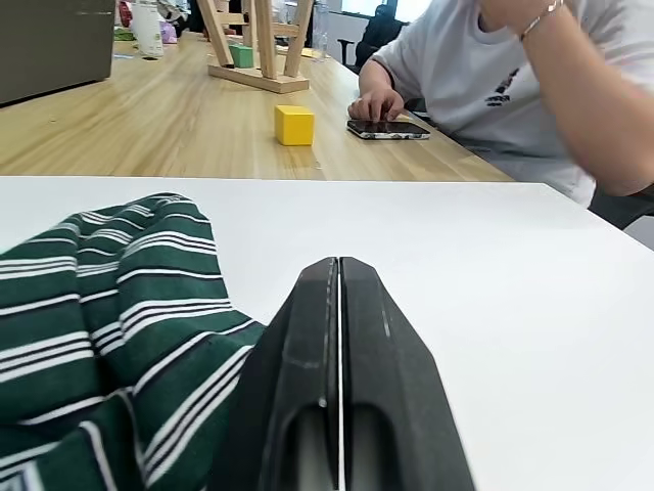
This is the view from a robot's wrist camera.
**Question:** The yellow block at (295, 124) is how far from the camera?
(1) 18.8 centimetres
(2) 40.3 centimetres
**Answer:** 2

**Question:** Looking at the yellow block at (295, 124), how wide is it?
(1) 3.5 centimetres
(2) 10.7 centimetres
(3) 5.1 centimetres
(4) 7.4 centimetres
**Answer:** 3

